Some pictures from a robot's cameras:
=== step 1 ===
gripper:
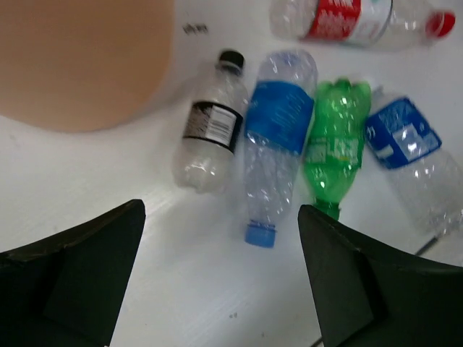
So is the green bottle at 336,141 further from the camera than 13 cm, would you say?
yep
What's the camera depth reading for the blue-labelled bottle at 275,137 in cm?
29.7 cm
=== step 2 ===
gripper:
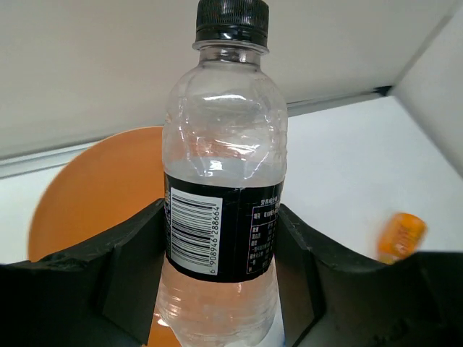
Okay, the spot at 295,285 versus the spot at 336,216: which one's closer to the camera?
the spot at 295,285
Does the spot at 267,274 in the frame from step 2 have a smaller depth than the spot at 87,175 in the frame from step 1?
yep
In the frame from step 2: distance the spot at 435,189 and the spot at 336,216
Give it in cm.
25.7 cm
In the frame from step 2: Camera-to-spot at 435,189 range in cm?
62.5 cm
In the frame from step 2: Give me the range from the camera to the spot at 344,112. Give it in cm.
70.7 cm
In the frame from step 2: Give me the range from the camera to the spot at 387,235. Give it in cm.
52.9 cm
